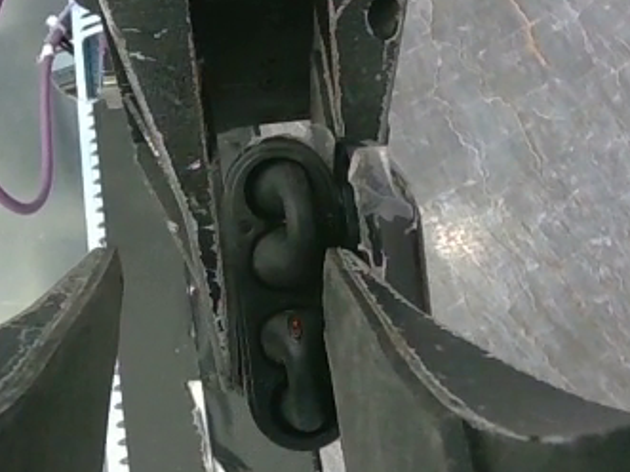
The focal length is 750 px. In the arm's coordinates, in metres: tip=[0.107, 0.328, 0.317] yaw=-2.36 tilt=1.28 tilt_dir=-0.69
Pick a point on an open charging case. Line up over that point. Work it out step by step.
Open charging case: at (280, 334)
Going straight down, the gripper lands at: (240, 280)
Error right in the image ≈ 0.007 m
Error up in the image ≈ -0.011 m
Image right, in the arm's axes = (cos(yaw), sin(yaw)) = (cos(-2.36), sin(-2.36)) = (-0.710, -0.704)
Image up, in the arm's axes = (-sin(yaw), cos(yaw)) = (0.704, -0.710)
Move = error right × image right + error up × image up = 0.007 × (-0.710, -0.704) + (-0.011) × (0.704, -0.710) = (-0.013, 0.003) m
Target = tip + move = (0.107, 0.328) + (-0.013, 0.003) = (0.094, 0.331) m
Distance to move = √((-0.013)² + 0.003²) = 0.013 m
Lined up before the move (within 0.02 m)? 0.013 < 0.02, so yes
